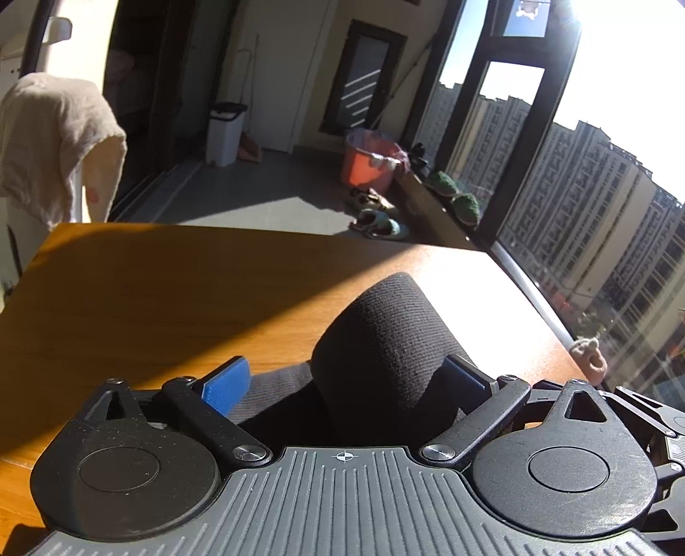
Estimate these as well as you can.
Question: the depth at the point at (x=435, y=176)? Reply in plain English.
Answer: It's 1.74 metres away.

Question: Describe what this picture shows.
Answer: A gripper reaches toward a dark grey rolled piece of fabric on a wooden table in a sunlit room, with large windows looking out on tall apartment buildings.

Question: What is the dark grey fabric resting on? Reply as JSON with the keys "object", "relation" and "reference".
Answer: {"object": "dark grey fabric", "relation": "on", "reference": "wooden table"}

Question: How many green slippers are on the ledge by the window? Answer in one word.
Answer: Two

